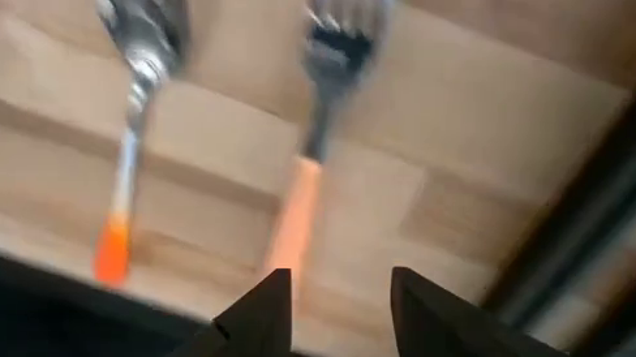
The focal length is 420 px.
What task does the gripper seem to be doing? It seems to be reaching down to pick up cutlery from a wooden surface.
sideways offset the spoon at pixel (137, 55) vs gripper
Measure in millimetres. Left: 77 mm
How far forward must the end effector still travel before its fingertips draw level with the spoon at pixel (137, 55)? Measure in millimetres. Approximately 81 mm
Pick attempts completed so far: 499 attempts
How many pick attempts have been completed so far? So far, 499 attempts have been completed.
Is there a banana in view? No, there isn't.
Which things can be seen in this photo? A spoon and a fork with orange on their handles lie on a wooden surface, with dark gripper fingers at the bottom and a dark, blurry object at the right.
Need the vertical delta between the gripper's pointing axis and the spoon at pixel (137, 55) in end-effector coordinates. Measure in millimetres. Up: 55 mm
